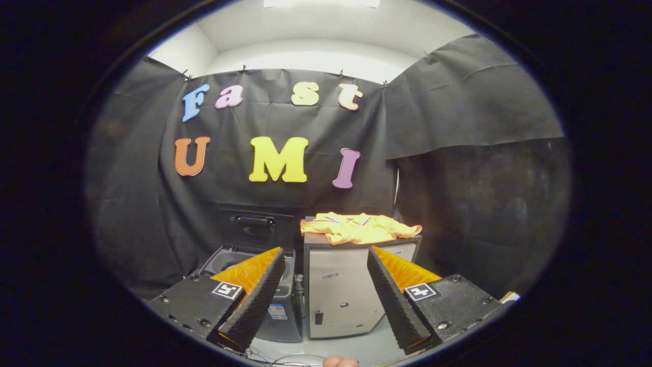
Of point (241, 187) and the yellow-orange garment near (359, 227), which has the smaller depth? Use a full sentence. From the camera's viewpoint, the closer of point (241, 187) and the yellow-orange garment near (359, 227) is the yellow-orange garment near (359, 227).
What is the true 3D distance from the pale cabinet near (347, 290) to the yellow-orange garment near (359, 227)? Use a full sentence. The real-world distance between the pale cabinet near (347, 290) and the yellow-orange garment near (359, 227) is approximately 26.7 cm.
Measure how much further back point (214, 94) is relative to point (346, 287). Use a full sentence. In this image, point (214, 94) is behind point (346, 287) by roughly 39.8 cm.
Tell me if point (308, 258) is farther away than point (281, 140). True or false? false
